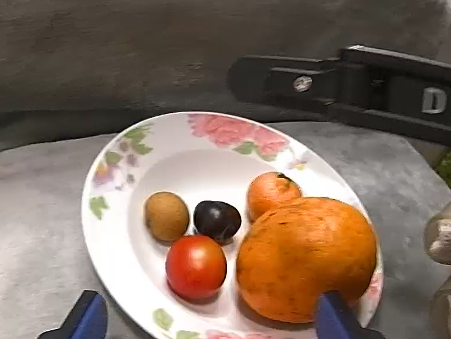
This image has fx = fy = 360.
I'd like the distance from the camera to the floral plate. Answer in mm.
244
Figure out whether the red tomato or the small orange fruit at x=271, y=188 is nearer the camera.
red tomato
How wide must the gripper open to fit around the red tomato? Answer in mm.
29
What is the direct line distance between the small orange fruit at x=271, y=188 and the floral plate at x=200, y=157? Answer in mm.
57
